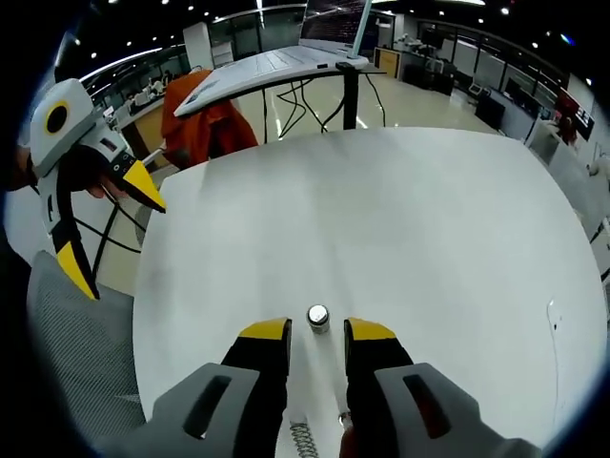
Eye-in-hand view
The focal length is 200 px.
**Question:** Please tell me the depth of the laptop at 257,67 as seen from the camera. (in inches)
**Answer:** 9.0

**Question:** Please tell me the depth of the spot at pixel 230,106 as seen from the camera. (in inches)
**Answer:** 21.7

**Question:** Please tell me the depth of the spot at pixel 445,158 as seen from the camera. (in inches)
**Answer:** 11.8

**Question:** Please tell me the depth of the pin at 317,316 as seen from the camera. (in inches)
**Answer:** 4.7

